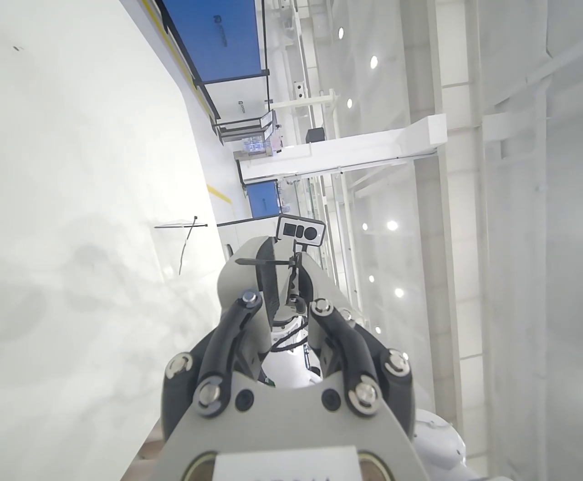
What's the depth to the spot at pixel (294, 93)? (Unit: meters) Digits only. -> 3.67
Measure how much further back the spot at pixel (262, 202) is relative to the spot at pixel (504, 54). (Unit: meters) Digits only. -> 1.96
depth check: the spot at pixel (352, 260) vs the spot at pixel (427, 266), which is farther -> spot at pixel (352, 260)
Tell me how far into the scene the spot at pixel (345, 30) sits, measured from the camera. (Unit: meters) Digits only. -> 3.25
Depth estimate for the spot at pixel (381, 99), please. (Unit: meters) Digits only. -> 2.90
